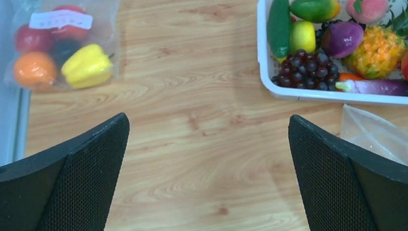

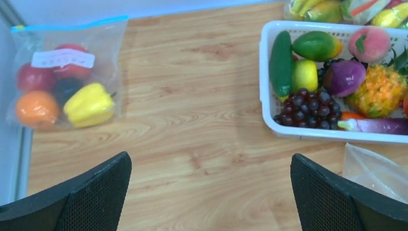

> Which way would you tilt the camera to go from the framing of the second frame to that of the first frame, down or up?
Down.
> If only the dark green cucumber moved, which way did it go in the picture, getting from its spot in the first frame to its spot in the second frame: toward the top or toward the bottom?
Toward the bottom.
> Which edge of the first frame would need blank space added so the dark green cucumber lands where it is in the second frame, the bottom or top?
Top.
